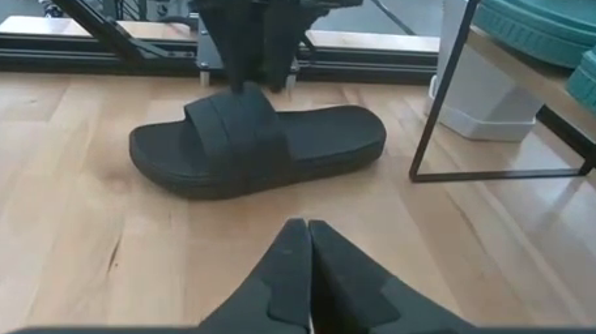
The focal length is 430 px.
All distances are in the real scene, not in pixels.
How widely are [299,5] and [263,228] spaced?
0.581 feet

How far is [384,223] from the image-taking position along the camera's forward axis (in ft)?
1.177

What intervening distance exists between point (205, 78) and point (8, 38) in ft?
0.799

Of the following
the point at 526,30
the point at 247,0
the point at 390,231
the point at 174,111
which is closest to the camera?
the point at 526,30

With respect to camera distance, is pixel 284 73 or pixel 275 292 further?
pixel 284 73

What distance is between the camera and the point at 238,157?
338 mm

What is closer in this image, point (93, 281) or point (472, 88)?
point (93, 281)

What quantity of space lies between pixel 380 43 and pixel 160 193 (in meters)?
0.457

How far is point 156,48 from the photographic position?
51.3 centimetres

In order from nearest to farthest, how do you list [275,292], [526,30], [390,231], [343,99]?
1. [275,292]
2. [526,30]
3. [390,231]
4. [343,99]

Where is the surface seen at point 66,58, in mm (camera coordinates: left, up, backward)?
(272, 128, -486)

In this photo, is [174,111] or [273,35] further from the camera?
[174,111]

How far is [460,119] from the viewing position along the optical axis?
1.597ft

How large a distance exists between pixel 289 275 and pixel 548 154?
49.4cm

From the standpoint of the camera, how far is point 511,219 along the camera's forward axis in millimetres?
384

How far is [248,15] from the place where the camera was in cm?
32.2

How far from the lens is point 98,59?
49.3cm

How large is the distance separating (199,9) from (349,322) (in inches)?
11.82

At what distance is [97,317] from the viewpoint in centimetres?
25.4

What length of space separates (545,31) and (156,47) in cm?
41.6

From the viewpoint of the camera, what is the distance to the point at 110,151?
385 millimetres

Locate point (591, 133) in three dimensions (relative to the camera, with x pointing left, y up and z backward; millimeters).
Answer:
(-148, 17, -224)

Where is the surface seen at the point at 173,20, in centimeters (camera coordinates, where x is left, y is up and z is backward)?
(19.3, 22.6, -65.2)
